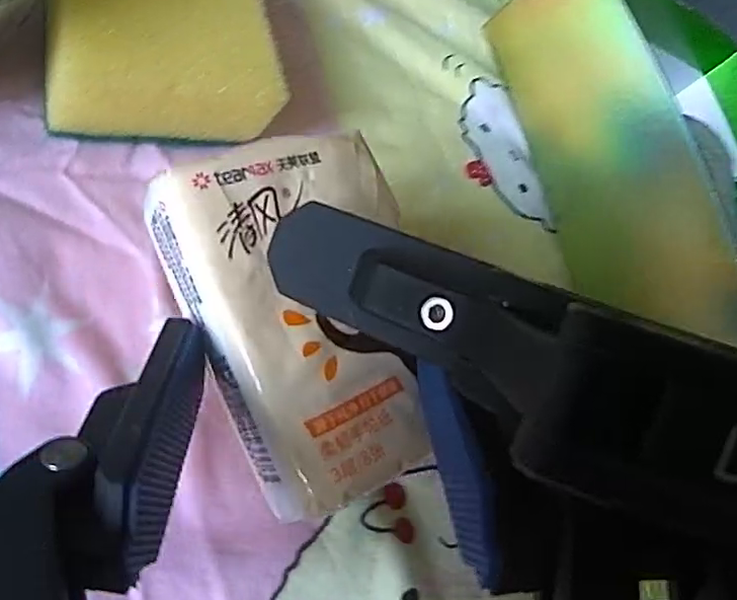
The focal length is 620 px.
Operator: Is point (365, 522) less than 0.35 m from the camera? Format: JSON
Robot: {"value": true}
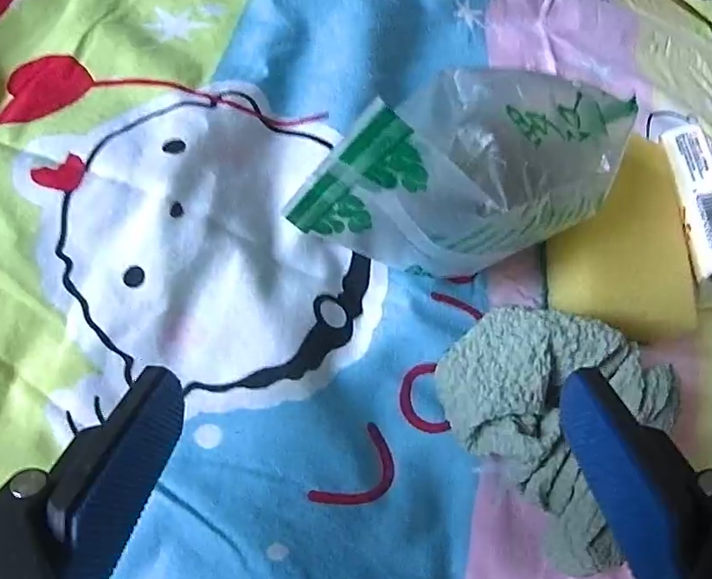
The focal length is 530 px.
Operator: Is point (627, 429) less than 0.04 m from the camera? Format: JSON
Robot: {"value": false}
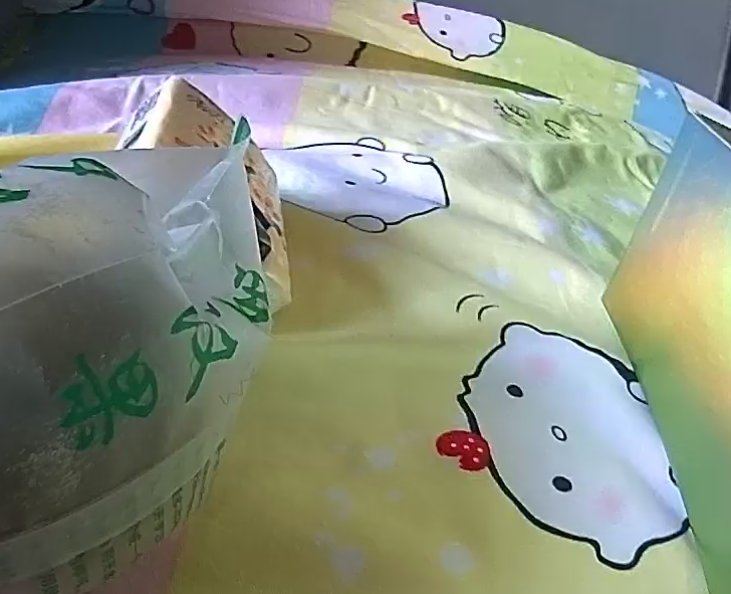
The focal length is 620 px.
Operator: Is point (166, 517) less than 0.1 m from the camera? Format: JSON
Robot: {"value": true}
